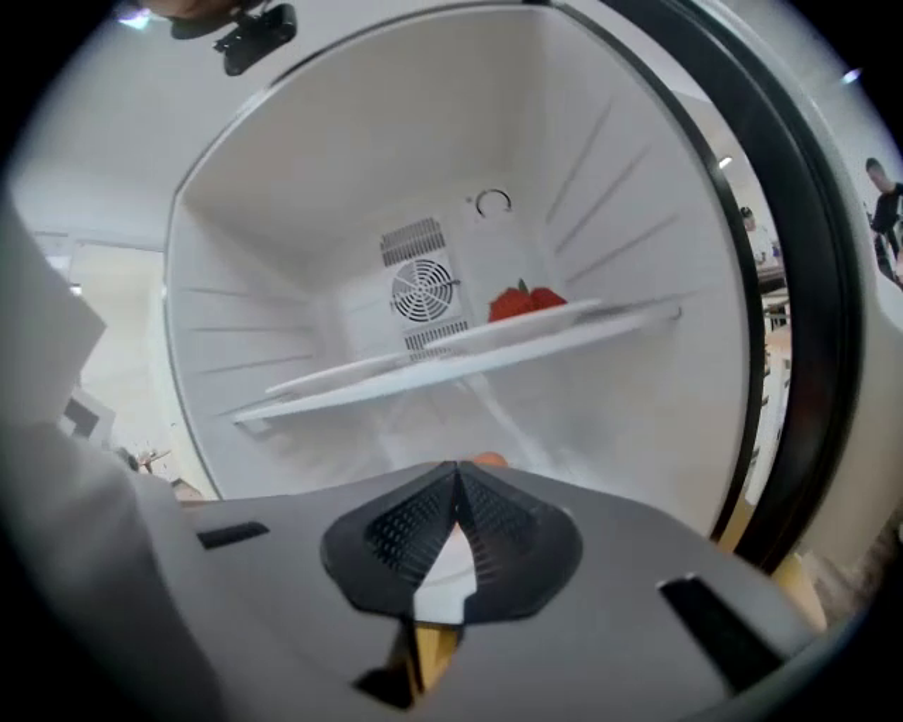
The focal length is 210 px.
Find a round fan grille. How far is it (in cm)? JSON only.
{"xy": [421, 286], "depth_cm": 26.3}
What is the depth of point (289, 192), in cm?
15.8
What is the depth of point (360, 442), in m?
0.294
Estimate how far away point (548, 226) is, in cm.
21.5
